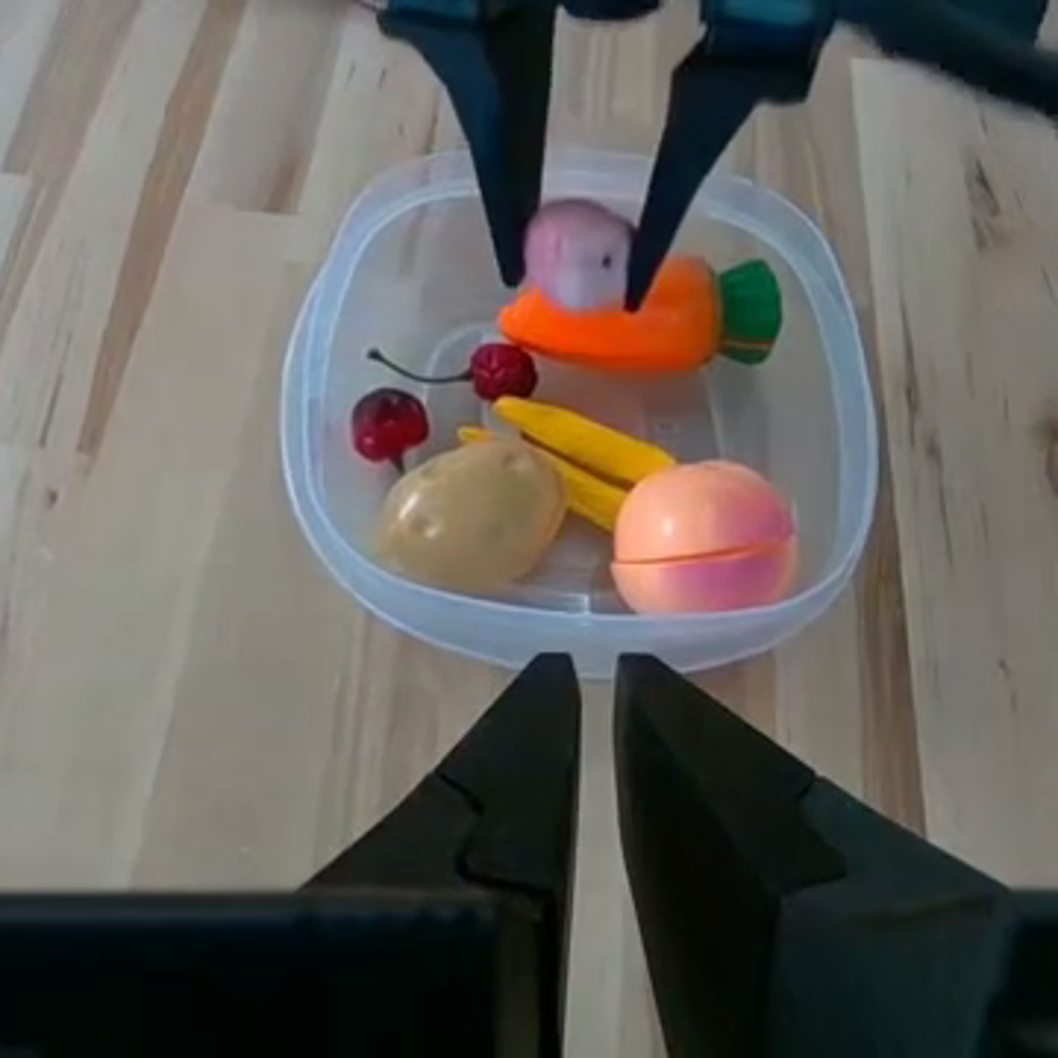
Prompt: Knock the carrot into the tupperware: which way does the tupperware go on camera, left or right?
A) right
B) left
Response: B

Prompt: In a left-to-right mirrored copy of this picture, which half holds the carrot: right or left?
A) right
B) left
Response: B

